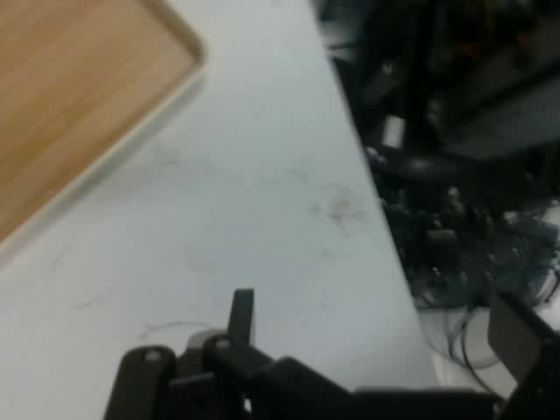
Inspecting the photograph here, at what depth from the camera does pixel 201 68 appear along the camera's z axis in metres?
0.41

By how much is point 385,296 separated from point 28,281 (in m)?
0.27

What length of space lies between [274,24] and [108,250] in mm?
220

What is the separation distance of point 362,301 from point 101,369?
0.20 metres

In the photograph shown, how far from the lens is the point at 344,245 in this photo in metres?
0.42

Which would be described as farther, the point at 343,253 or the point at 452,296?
the point at 452,296

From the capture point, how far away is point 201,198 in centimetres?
40.5

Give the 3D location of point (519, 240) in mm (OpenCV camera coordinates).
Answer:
(545, 71, 1220)

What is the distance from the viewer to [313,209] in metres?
0.42

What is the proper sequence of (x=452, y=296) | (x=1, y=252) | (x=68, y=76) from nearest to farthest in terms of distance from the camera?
(x=1, y=252), (x=68, y=76), (x=452, y=296)

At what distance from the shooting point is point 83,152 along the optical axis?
0.40 meters

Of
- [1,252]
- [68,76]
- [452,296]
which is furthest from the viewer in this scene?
[452,296]

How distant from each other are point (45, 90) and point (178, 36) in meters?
0.11

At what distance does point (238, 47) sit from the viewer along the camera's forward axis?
0.42 m

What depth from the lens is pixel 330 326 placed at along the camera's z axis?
41.4 centimetres

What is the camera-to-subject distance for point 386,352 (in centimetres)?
42.1

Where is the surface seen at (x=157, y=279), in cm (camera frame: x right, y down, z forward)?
(-9.1, 5.2, 39.3)

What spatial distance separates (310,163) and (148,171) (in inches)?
4.98

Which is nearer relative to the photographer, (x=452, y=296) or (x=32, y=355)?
(x=32, y=355)

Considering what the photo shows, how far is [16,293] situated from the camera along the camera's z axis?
0.37 metres

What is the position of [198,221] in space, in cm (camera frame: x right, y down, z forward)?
(-6.3, 1.0, 40.2)

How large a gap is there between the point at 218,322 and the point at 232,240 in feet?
0.20

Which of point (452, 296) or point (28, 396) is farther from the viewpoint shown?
point (452, 296)
